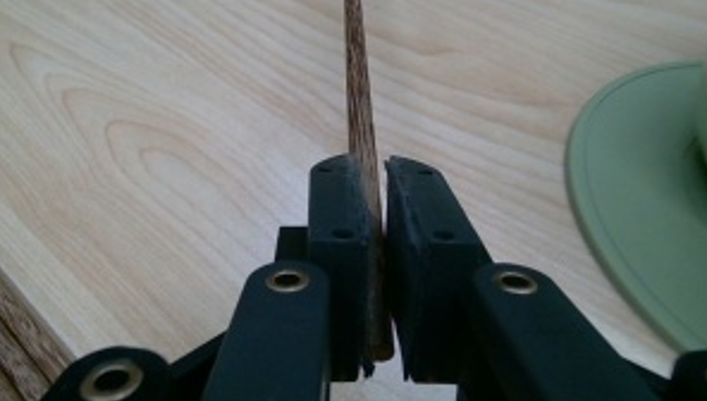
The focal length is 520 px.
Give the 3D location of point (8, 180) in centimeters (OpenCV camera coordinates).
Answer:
(-12.2, -0.7, 17.6)

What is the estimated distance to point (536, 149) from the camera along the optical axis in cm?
19.6

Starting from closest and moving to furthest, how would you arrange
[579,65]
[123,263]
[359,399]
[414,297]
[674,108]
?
[414,297] < [359,399] < [123,263] < [674,108] < [579,65]

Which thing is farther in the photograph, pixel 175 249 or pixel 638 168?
pixel 638 168

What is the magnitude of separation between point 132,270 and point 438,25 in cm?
17.3

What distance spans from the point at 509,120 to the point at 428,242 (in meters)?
0.143

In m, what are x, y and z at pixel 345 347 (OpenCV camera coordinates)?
(-0.001, 0.023, 0.081)

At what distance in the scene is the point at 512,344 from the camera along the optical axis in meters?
0.062

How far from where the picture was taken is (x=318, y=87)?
8.37 inches

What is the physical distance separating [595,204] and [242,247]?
117 millimetres

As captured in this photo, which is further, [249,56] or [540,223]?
[249,56]

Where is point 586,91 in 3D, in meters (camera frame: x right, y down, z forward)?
(0.096, -0.045, 0.218)

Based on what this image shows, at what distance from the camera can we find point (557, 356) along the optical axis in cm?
6.0

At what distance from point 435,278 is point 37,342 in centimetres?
12.2

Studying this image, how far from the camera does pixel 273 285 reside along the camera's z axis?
0.234 feet

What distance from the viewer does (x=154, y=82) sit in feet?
0.691

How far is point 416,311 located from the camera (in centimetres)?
7.9

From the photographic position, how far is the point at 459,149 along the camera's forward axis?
7.66 inches

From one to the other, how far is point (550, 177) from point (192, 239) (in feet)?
0.413

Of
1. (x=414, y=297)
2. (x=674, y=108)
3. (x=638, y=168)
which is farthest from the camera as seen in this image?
(x=674, y=108)

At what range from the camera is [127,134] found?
19.2 cm

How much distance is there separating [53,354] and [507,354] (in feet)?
0.421
